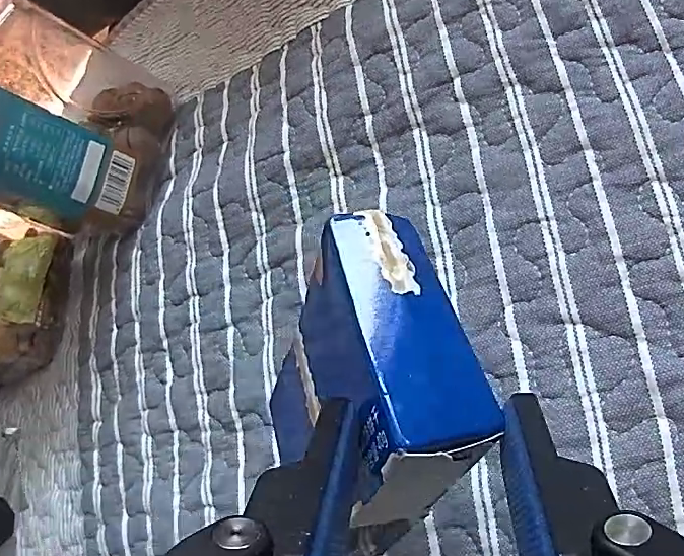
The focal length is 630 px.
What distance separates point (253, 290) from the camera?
28.2 centimetres

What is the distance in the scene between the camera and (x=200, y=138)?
0.337m

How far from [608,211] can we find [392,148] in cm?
9.8

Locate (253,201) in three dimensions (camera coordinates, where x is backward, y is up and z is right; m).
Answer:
(-0.293, 0.036, -0.042)

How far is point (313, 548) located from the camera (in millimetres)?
78

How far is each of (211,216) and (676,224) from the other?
0.696 feet

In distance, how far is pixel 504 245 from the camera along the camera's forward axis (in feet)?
0.733

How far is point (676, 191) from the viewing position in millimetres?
191

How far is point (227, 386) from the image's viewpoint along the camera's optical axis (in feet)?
0.911

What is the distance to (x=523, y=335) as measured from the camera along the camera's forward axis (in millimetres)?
211

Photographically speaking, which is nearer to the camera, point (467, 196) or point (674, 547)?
point (674, 547)

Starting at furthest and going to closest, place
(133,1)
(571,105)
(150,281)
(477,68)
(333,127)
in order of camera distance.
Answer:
(133,1) → (150,281) → (333,127) → (477,68) → (571,105)

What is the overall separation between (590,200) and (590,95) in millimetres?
44

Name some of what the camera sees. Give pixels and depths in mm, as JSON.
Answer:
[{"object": "small carton", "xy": [388, 345], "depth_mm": 118}]

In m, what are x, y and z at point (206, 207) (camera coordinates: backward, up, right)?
(-0.308, 0.035, -0.069)

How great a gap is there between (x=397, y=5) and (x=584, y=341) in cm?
17.6

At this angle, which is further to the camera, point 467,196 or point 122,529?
point 122,529

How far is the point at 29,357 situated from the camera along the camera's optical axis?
353 millimetres
